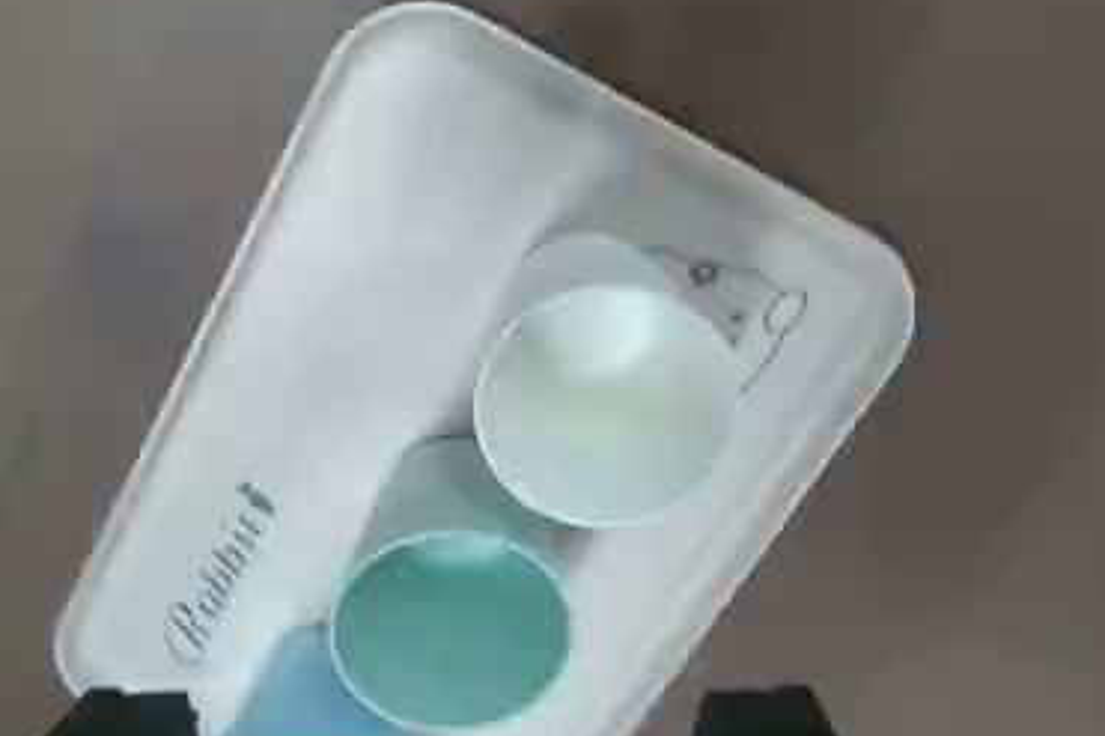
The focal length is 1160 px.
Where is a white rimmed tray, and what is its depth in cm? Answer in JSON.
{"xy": [445, 147], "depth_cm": 38.1}
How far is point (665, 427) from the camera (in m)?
0.37
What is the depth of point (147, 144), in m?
0.38
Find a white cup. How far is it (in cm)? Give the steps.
Pixel: (644, 376)
Edge pixels: (544, 514), (664, 274)
Size in the image = √((664 − 544)² + (514 − 274)²) = 268 px
Real size ≈ 8.8 cm
Depth = focal length × real size / size in the image = 1160 × 8.8 / 268 = 38.1 cm
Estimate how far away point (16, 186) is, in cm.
38.2
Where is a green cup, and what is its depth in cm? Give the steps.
Pixel: (451, 624)
Edge pixels: (358, 547), (570, 642)
Size in the image = √((570 − 358)² + (642 − 547)²) = 232 px
Real size ≈ 7.7 cm
Depth = focal length × real size / size in the image = 1160 × 7.7 / 232 = 38.5 cm
